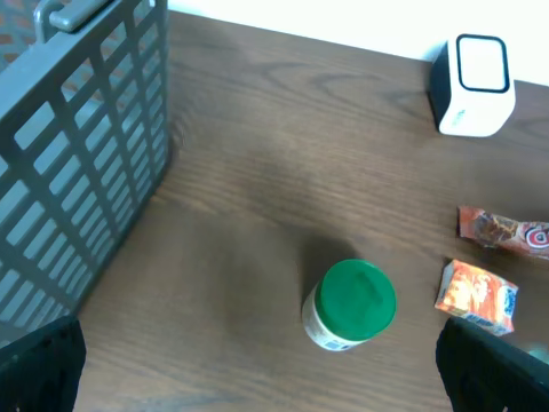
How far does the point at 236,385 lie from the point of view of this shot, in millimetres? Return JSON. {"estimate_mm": 343}
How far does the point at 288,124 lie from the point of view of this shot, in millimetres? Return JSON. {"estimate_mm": 503}
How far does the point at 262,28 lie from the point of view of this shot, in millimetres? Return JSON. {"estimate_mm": 596}
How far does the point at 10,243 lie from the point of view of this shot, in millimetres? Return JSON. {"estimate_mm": 193}
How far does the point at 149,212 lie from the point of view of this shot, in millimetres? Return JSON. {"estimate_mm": 415}
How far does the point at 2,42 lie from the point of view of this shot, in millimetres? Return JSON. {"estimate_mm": 390}
